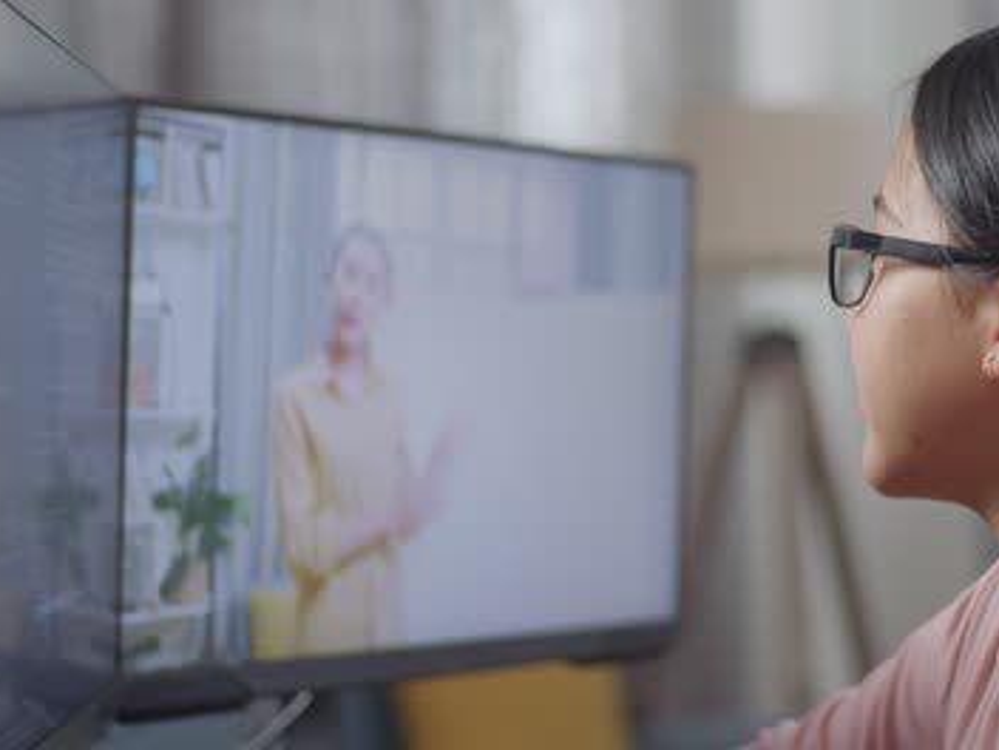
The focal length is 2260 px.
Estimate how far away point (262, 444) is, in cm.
125.2
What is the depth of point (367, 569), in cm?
129.5
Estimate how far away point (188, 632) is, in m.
1.231
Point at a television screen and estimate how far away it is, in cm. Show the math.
Pixel: (395, 396)
Edge pixels: (129, 401), (679, 384)
Size in pixels = sqrt((679 - 129)^2 + (401 - 384)^2) = 550 px
Actual size ≈ 31.7 cm
Distance = focal length * actual size / size in pixels = 2260 * 31.7 / 550 = 130.3 cm
